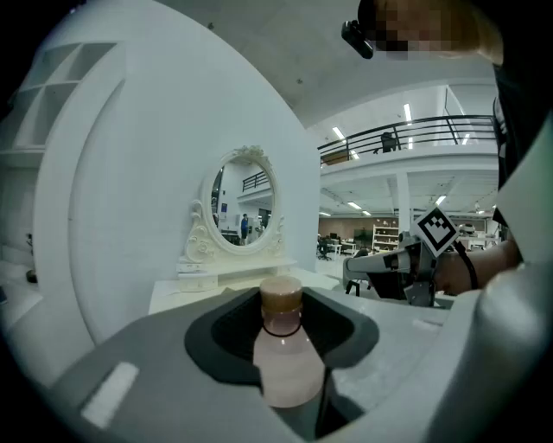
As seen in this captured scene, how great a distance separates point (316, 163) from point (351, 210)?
4879mm

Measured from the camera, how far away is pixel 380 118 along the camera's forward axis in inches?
114.37

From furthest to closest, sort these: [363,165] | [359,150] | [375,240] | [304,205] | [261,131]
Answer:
[375,240]
[359,150]
[363,165]
[304,205]
[261,131]

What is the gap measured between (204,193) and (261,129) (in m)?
0.655

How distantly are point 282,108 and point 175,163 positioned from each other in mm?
1085

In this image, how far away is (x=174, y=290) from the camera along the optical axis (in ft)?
1.457

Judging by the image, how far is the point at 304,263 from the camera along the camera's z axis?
4.070 ft

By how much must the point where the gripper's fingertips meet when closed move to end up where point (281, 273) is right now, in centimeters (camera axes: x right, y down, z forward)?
(1.7, 28.4, 72.0)

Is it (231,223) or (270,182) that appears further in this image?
(270,182)

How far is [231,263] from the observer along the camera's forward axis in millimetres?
708

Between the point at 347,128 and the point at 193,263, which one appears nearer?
the point at 193,263

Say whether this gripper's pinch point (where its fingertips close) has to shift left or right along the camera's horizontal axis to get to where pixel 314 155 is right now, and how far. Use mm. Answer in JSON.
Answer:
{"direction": "right", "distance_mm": 413}

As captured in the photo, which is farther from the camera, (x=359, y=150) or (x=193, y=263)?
(x=359, y=150)

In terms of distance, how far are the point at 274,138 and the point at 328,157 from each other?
10.155ft

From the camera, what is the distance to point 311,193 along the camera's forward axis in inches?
51.88

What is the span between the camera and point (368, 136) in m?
2.801

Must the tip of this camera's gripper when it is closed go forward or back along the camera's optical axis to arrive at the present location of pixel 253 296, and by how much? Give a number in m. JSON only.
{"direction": "back", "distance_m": 0.027}

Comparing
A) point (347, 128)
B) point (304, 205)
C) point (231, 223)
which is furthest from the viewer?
point (347, 128)

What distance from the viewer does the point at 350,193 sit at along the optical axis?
4077mm

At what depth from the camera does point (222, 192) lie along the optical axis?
0.715 metres

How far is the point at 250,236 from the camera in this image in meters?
0.847

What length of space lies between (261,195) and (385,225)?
23.515ft

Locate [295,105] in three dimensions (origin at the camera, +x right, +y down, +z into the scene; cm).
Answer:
(66.3, -424.2, 374.3)

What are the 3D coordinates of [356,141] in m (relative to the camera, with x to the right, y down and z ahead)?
(2.153, -2.225, 2.913)

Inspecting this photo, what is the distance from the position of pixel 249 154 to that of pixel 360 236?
22.341 ft

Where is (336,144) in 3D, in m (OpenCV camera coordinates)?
(1.731, -2.315, 3.308)

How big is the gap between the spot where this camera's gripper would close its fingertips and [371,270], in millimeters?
166
